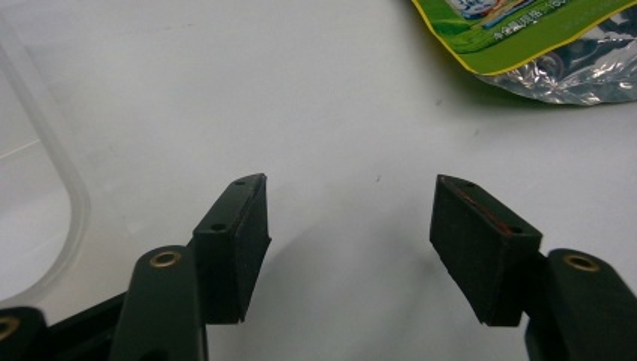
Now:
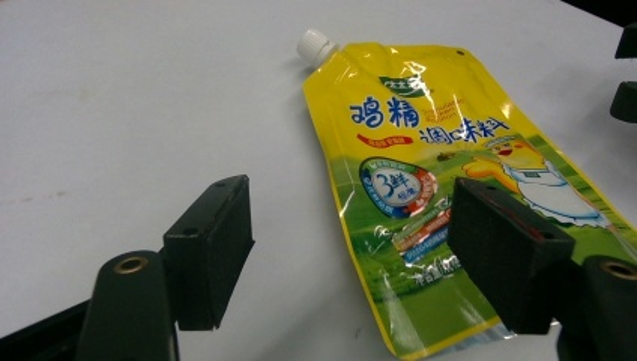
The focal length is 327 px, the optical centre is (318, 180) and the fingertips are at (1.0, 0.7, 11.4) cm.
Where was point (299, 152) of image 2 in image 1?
out of view
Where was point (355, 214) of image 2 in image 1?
[435, 11]
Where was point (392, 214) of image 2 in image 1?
[470, 17]
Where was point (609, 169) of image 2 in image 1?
out of view
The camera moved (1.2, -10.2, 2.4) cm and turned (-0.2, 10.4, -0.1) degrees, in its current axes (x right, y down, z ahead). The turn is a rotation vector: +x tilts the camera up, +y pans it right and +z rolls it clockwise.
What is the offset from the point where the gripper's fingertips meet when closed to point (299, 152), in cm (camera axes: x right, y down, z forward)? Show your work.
Match in image 1: out of view, so can't triangulate
Depth by eye ≈ 18.8 cm
Right of the camera = (x - centre x) · depth / focal length = (299 - 318) · 18.8 / 327 = -1.1 cm
Down from the camera = (y - centre y) · depth / focal length = (152 - 180) · 18.8 / 327 = -1.6 cm
Offset = (right, down, depth) - fingertips = (-1.1, -1.6, 18.8) - (1.0, 0.7, 11.4) = (-2.1, -2.3, 7.4) cm
Is that point where the fingertips would close? no
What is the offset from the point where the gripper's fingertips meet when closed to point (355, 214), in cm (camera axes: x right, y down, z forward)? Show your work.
Match in image 1: (435, 11)
Lens distortion: small
Corrected for the turn = (435, 11) rotated by (0.2, -10.4, 0.1) degrees = (372, 18)
Shift in y = 18 - 214 = -196 px
Pixels from centre = 18 - 180 = -162 px
Depth = (focal length · move down - pixels from centre · move ahead) / shift = (327 · (-10.2) - (-162) · 2.4) / (-196) = (-3335.4 - (-388.8)) / (-196) = -2946.6 / (-196) = 15.0 cm
Right of the camera = (x - centre x) · depth / focal length = (355 - 318) · 15.0 / 327 = 1.7 cm
Down from the camera = (y - centre y) · depth / focal length = (214 - 180) · 15.0 / 327 = 1.6 cm
Offset = (right, down, depth) - fingertips = (1.7, 1.6, 15.0) - (1.0, 0.7, 11.4) = (0.7, 0.9, 3.6) cm
Is that point where the fingertips would close? no
